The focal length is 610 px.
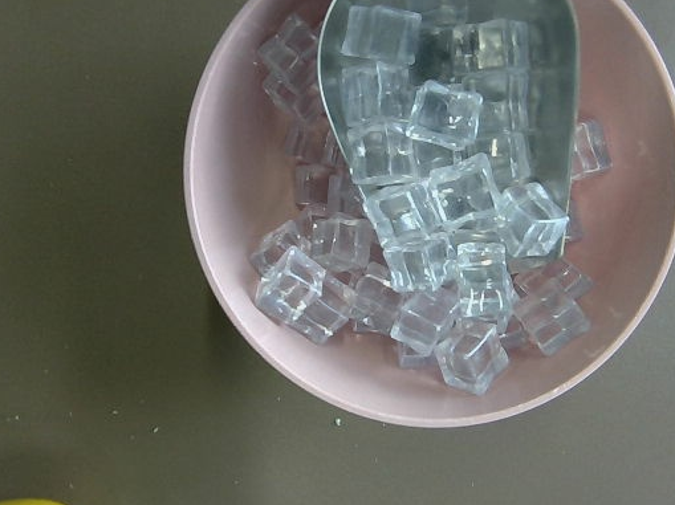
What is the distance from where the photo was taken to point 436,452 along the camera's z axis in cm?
34.8

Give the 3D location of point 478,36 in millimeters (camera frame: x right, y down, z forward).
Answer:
(57, -87, 245)

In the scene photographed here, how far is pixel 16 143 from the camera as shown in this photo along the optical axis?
32.8 cm

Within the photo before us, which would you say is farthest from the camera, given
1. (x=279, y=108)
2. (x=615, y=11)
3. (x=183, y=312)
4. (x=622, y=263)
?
(x=183, y=312)

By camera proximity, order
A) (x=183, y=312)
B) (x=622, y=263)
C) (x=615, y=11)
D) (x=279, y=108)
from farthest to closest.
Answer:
(x=183, y=312)
(x=279, y=108)
(x=622, y=263)
(x=615, y=11)

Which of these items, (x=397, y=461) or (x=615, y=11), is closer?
(x=615, y=11)

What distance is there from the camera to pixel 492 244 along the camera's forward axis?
0.252 meters

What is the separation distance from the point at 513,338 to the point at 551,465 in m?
0.124

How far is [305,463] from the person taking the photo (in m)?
0.345

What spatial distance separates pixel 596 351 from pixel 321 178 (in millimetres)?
149

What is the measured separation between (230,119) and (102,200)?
111mm

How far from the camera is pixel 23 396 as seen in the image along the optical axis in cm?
33.6

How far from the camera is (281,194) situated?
0.316 metres

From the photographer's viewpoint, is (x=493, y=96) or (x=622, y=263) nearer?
(x=493, y=96)

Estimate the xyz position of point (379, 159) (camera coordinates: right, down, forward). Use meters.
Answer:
(0.017, -0.038, 0.248)

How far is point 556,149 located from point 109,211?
229 mm

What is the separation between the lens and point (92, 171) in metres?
0.330

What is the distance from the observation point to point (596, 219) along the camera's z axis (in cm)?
29.3

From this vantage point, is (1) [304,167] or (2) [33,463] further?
(2) [33,463]

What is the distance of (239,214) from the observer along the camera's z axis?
0.281 m

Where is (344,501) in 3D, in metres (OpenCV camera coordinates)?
(0.004, 0.140, 0.347)

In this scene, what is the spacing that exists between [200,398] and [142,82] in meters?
0.174

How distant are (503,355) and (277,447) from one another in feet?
0.471
